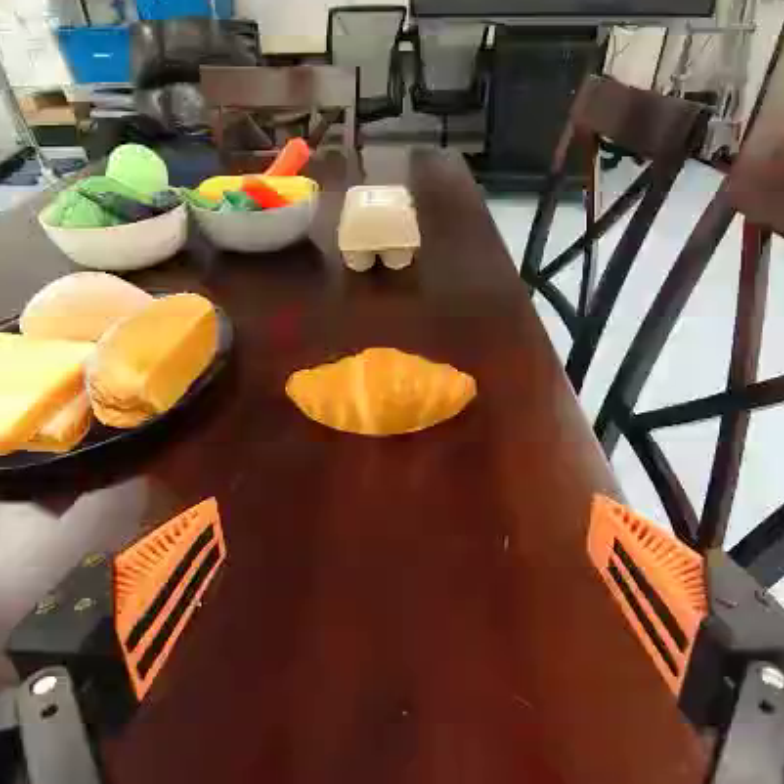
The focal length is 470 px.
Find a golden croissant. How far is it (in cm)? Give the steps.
Location: (380, 390)
Opposite edges: (286, 392), (476, 392)
Span in the image = 476 - 286 = 190 px
Physical span ≈ 14.7 cm
Distance from the camera = focal length * physical span / span in the image = 470 * 14.7 / 190 = 36.4 cm
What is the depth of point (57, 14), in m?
2.85
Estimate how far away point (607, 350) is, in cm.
170.8
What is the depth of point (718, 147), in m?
3.90
